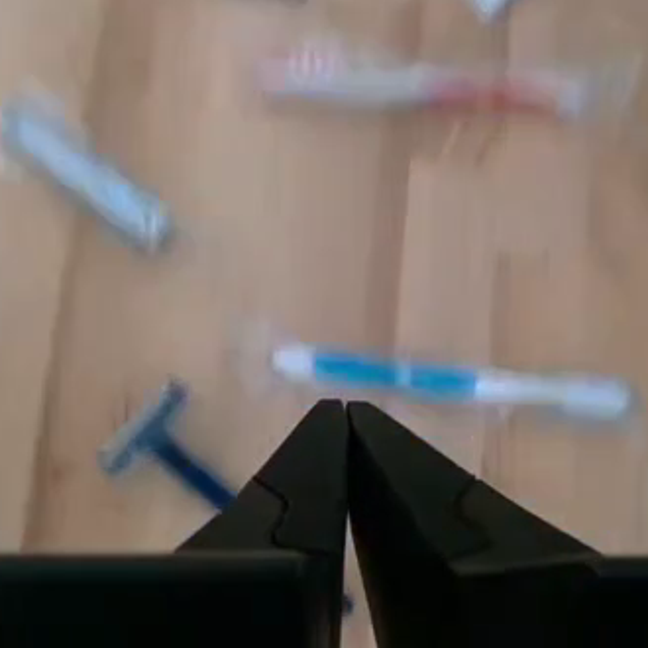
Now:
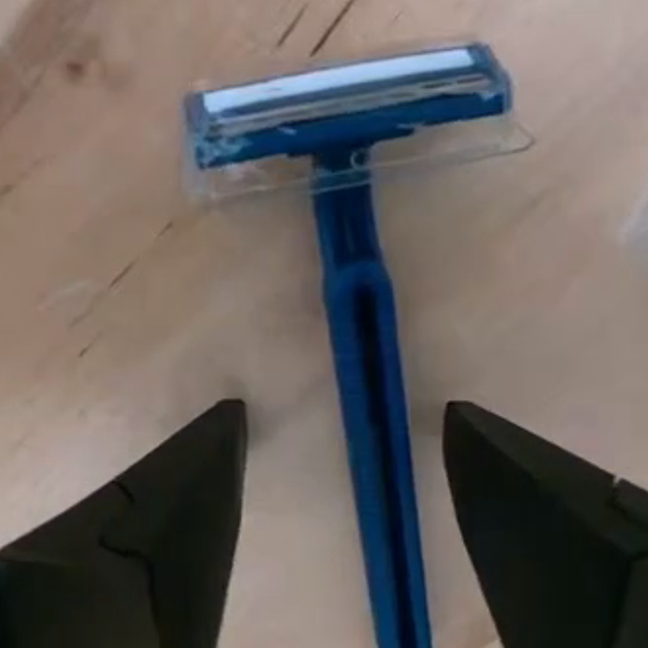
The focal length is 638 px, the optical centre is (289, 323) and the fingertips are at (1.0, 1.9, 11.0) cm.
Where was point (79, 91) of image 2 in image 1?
[60, 478]
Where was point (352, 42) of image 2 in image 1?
[136, 397]
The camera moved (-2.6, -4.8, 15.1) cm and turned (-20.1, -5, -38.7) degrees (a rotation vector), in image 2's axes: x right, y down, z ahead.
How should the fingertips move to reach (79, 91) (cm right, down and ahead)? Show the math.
Match in image 1: (60, 478)
Lens distortion: too large to triangulate
Depth by eye ~ 9.0 cm
Right of the camera = (x - centre x) * depth / focal length = (79 - 289) * 9.0 / 638 = -3.0 cm
Down from the camera = (y - centre y) * depth / focal length = (91 - 323) * 9.0 / 638 = -3.3 cm
Offset = (right, down, depth) - fingertips = (-3.0, -3.3, 9.0) - (1.0, 1.9, 11.0) = (-4.0, -5.2, -2.0) cm
Between the fingers? no
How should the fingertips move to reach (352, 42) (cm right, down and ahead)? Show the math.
Match in image 1: (136, 397)
Lens distortion: small
Corrected for the turn = (136, 397) rotated by (20.1, 5, 38.7) degrees = (247, 89)
Shift in x = 247 - 352 = -105 px
Pixels from centre = 247 - 289 = -42 px
Depth = (focal length * move right - pixels from centre * move ahead) / shift = (638 * (-2.6) - (-42) * 15.1) / (-105) = (-1658.8 - (-634.2)) / (-105) = -1024.6 / (-105) = 9.8 cm
Right of the camera = (x - centre x) * depth / focal length = (352 - 289) * 9.8 / 638 = 1.0 cm
Down from the camera = (y - centre y) * depth / focal length = (42 - 323) * 9.8 / 638 = -4.3 cm
Offset = (right, down, depth) - fingertips = (1.0, -4.3, 9.8) - (1.0, 1.9, 11.0) = (0.0, -6.2, -1.2) cm
Between the fingers? no
